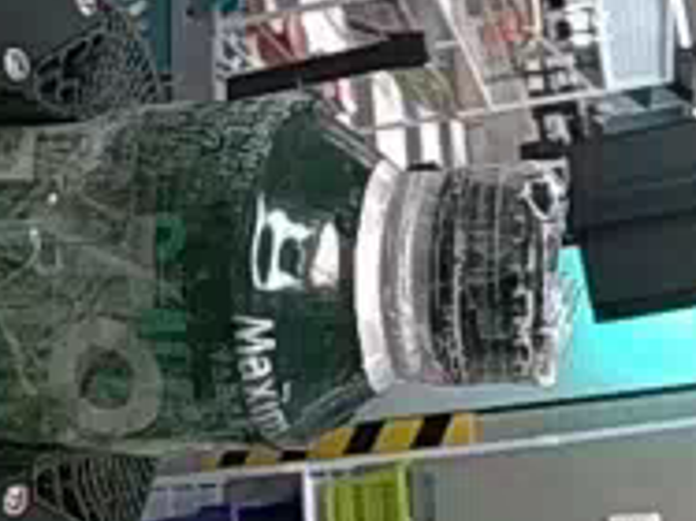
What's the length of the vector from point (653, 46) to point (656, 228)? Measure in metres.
0.968m
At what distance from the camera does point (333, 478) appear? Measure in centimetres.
188.6cm
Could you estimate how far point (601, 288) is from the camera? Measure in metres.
1.381m
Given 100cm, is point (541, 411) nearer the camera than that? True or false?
false
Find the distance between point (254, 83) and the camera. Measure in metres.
1.916m
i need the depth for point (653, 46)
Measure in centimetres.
207.2cm
